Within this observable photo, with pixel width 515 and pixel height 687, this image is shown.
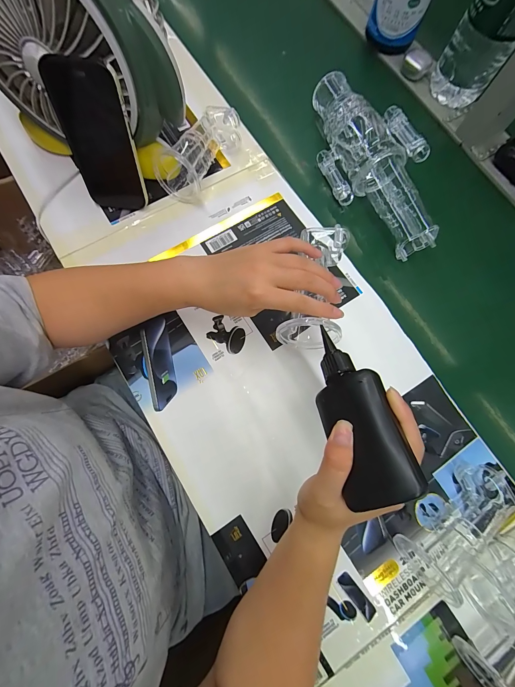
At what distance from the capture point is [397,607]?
31.3 centimetres

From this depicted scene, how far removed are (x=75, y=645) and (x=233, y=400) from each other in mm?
231

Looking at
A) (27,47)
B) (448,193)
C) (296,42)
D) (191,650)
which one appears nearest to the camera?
(27,47)

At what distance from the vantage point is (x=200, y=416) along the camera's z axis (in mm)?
353

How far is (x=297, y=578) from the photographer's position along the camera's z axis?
0.778ft

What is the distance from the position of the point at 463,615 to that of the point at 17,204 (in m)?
0.978

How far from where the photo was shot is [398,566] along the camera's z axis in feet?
1.062

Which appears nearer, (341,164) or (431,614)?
(431,614)

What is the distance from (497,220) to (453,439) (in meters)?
0.428

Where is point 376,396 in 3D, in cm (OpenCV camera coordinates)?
(8.4, 3.8, 20.4)

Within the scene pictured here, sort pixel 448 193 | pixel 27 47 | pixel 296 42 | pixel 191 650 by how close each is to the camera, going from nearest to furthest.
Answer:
pixel 27 47
pixel 191 650
pixel 448 193
pixel 296 42

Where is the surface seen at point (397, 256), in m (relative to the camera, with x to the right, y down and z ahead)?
(0.202, -0.125, 0.419)

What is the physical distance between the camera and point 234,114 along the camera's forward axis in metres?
0.403

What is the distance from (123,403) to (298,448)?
301mm

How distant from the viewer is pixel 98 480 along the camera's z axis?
0.267 metres

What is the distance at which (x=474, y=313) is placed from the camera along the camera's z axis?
607 millimetres

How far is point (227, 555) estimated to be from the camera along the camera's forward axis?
0.317m

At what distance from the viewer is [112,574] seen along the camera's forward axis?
229mm

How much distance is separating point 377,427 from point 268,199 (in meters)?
0.363

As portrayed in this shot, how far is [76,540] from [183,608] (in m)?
0.281

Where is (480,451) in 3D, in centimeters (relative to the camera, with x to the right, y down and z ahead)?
(27.7, 13.5, 35.6)

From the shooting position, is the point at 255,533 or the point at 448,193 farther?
the point at 448,193

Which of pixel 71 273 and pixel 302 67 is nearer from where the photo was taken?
pixel 71 273
